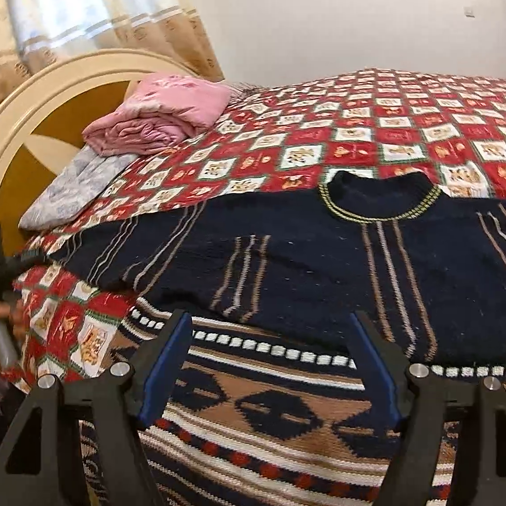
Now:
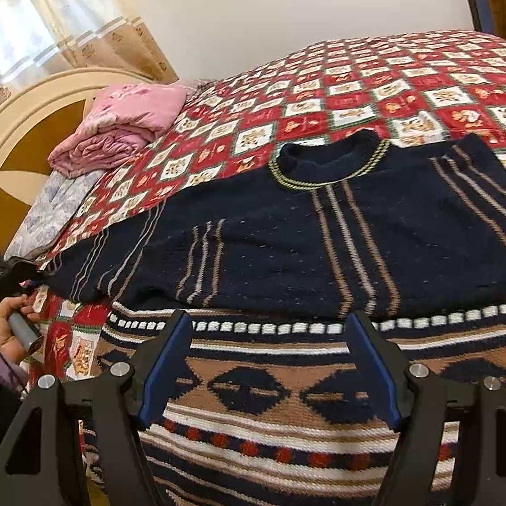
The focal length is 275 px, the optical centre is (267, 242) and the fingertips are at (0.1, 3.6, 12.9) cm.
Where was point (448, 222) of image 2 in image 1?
[486, 279]
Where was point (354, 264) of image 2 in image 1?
[398, 306]
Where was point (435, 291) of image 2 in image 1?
[468, 344]
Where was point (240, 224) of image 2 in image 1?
[287, 244]
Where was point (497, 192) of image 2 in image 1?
out of view
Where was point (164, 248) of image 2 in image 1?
[200, 252]
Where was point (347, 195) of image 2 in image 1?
[397, 235]
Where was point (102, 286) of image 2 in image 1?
[128, 278]
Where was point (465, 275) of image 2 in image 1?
[495, 332]
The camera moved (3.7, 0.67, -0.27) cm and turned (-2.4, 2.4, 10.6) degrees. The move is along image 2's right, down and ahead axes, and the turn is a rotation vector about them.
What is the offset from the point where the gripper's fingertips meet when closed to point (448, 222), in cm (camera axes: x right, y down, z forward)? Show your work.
Same point in image 1: (486, 279)
Lens distortion: too large to triangulate
Depth ≈ 19.7 cm
Right of the camera ≈ 15.4 cm
Down from the camera ≈ -1.7 cm
From the fingertips = (right, down, depth) - fingertips = (15.4, -1.7, 19.7) - (0.1, 3.6, 12.9) = (15.3, -5.3, 6.8) cm
If I closed now, would that point be between the fingertips? no
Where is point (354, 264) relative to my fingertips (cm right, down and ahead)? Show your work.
Same point in image 1: (398, 306)
Lens distortion: too large to triangulate
Depth ≈ 21.5 cm
Right of the camera ≈ 7.1 cm
Down from the camera ≈ 1.7 cm
From the fingertips = (right, down, depth) - fingertips = (7.1, 1.7, 21.5) - (0.1, 3.6, 12.9) = (7.0, -1.9, 8.6) cm
If I closed now, would that point be between the fingertips? no
